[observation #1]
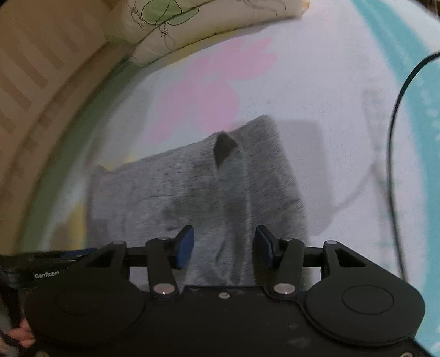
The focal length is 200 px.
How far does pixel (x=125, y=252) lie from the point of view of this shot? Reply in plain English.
The image puts pixel (x=125, y=252) at a depth of 7.9 cm.

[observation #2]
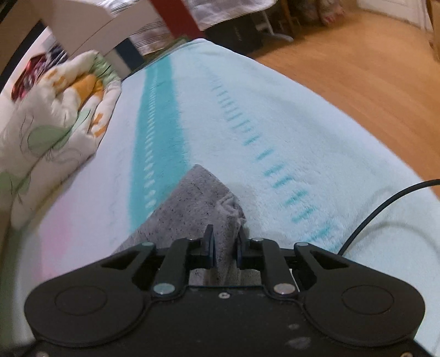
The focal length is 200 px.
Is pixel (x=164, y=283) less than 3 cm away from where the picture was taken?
no

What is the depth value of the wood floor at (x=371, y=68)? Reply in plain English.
The wood floor at (x=371, y=68) lies at roughly 70.8 cm from the camera.

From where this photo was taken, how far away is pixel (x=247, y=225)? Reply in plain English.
Seen from the camera, pixel (x=247, y=225) lies at a depth of 17.1 cm.

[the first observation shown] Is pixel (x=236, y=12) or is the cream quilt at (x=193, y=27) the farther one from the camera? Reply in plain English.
As for pixel (x=236, y=12) and the cream quilt at (x=193, y=27), the farther away is the cream quilt at (x=193, y=27).

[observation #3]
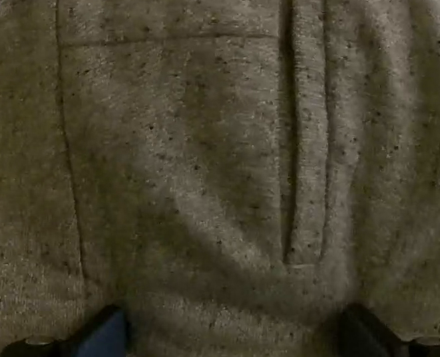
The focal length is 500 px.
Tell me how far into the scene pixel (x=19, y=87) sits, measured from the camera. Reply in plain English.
From where the picture was taken, pixel (x=19, y=87) is about 14.0 cm away.

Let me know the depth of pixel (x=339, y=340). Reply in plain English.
Measured from the camera, pixel (x=339, y=340) is 13.2 cm away.

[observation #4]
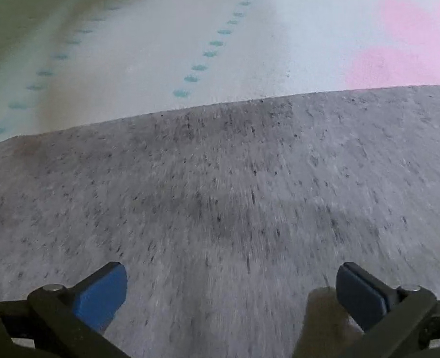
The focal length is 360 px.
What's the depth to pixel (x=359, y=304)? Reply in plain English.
The z-distance from the camera to pixel (x=359, y=304) is 11.4 cm.

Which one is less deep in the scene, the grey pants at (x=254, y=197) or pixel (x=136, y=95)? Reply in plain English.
Of the grey pants at (x=254, y=197) and pixel (x=136, y=95), the one in front from the camera's view is the grey pants at (x=254, y=197).

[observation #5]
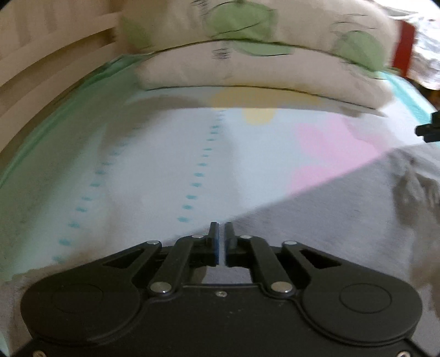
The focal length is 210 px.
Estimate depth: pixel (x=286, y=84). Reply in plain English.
From the lens, pixel (x=286, y=84) is about 39.0 cm away.

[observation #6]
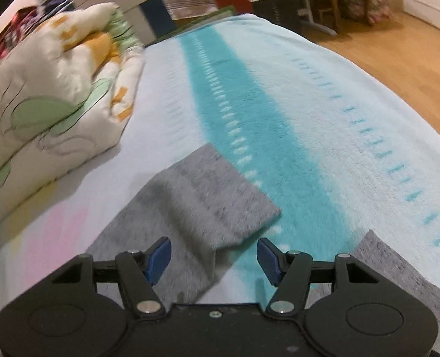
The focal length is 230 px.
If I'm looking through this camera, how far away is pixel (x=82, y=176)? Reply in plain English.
The depth at pixel (x=82, y=176) is 34.7 cm.

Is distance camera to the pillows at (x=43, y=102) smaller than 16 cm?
no

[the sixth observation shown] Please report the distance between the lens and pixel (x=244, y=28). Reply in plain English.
The depth at pixel (x=244, y=28) is 49.2 cm.

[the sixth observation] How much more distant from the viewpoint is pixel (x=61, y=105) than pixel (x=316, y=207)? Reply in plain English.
Pixel (x=61, y=105) sits deeper in the scene than pixel (x=316, y=207), by 9.4 cm.

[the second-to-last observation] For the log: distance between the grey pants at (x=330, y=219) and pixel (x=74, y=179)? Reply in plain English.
Measured point to point, the grey pants at (x=330, y=219) and pixel (x=74, y=179) are 35.7 cm apart.

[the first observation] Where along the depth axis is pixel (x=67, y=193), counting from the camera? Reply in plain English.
Relative to the camera, pixel (x=67, y=193) sits at a depth of 44.6 cm.

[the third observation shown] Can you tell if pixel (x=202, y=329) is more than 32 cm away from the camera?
no

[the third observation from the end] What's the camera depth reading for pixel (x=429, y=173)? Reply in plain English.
Along the camera's viewing axis, pixel (x=429, y=173) is 17.9 cm out.

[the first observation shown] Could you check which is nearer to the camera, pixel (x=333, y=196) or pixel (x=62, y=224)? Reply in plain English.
Of pixel (x=62, y=224) and pixel (x=333, y=196), the one nearer the lens is pixel (x=333, y=196).

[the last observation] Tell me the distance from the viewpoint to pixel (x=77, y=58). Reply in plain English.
Judging by eye, pixel (x=77, y=58) is 30.8 cm from the camera.

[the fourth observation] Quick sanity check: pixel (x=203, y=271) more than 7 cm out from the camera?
yes

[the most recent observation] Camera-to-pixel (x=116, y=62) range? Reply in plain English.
From the lens, pixel (x=116, y=62) is about 46.7 cm away.

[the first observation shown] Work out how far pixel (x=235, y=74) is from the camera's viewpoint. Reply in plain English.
The range from the camera to pixel (x=235, y=74) is 34.9 cm.

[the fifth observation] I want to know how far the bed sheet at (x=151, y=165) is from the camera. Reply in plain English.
The z-distance from the camera to the bed sheet at (x=151, y=165) is 27.1 cm.

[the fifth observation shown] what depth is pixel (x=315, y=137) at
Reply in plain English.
Pixel (x=315, y=137) lies at roughly 29.7 cm from the camera.

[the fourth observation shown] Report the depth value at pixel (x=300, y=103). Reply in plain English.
From the lens, pixel (x=300, y=103) is about 21.9 cm away.

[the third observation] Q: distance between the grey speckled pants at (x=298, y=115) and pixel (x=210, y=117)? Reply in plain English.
Measured in 3D, the distance from the grey speckled pants at (x=298, y=115) to pixel (x=210, y=117) is 2.4 cm.

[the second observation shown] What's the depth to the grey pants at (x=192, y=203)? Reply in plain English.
The image puts the grey pants at (x=192, y=203) at a depth of 16.0 cm.

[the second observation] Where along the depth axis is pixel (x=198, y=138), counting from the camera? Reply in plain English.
The image puts pixel (x=198, y=138) at a depth of 27.4 cm.

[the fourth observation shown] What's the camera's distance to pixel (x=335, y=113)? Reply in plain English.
Pixel (x=335, y=113) has a depth from the camera of 21.3 cm.

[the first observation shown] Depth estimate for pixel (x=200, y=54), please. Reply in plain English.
Pixel (x=200, y=54) sits 48.3 cm from the camera.

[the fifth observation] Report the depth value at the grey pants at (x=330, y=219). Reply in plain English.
Relative to the camera, the grey pants at (x=330, y=219) sit at a depth of 19.4 cm.

